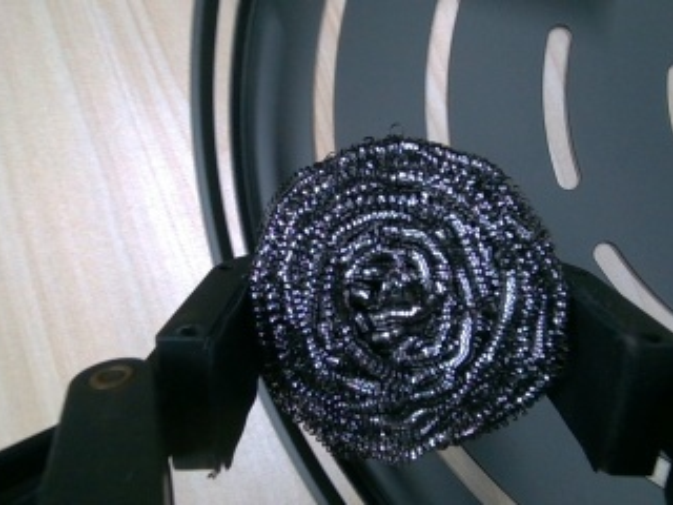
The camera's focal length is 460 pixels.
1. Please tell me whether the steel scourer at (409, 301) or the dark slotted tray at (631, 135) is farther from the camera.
The dark slotted tray
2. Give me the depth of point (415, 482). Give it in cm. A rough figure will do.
15 cm
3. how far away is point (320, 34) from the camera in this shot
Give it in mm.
166 mm
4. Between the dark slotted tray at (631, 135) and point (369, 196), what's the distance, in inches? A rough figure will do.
5 in
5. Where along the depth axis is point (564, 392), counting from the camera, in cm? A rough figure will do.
8 cm
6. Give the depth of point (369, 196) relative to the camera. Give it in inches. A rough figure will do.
3 in
